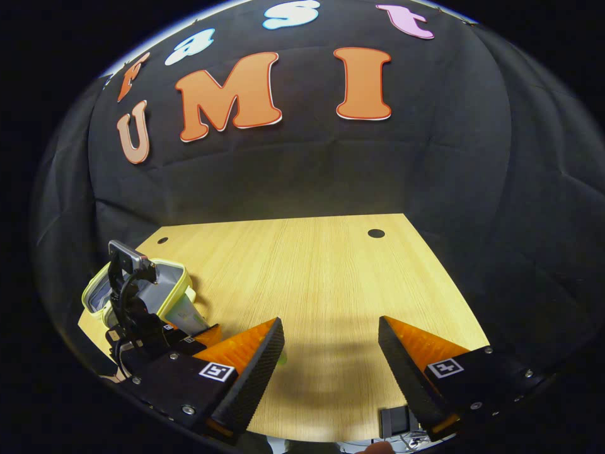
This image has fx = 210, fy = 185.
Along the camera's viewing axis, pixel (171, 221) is 0.827 m out.
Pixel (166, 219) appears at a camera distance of 0.823 m.
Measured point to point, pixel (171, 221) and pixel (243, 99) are 0.687 m apart.
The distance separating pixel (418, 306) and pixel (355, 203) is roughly 0.465 m.
